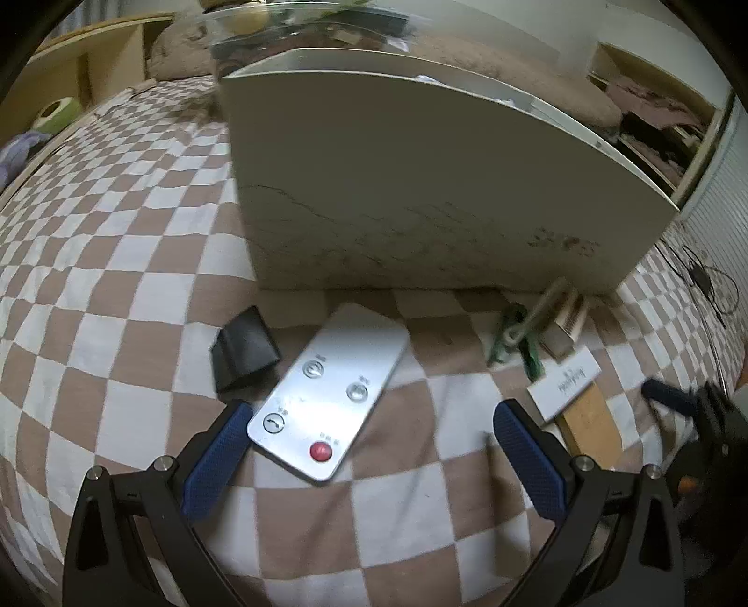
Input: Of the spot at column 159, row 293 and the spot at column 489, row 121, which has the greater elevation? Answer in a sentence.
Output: The spot at column 489, row 121 is higher.
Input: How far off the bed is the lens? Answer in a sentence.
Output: It's 4.6 inches up.
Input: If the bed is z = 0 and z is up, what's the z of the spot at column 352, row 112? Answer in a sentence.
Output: Its height is 3.7 inches.
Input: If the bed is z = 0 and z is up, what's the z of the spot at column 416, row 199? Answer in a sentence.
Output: It's 2.3 inches up.
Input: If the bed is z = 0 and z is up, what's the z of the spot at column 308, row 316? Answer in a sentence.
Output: Its height is 0.0 inches.
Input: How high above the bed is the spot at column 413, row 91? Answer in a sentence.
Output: Its height is 4.1 inches.
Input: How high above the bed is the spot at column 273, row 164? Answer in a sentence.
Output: It's 2.8 inches up.
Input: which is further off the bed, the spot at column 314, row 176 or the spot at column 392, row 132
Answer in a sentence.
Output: The spot at column 392, row 132 is higher.
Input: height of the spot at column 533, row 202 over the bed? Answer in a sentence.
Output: Its height is 2.8 inches.
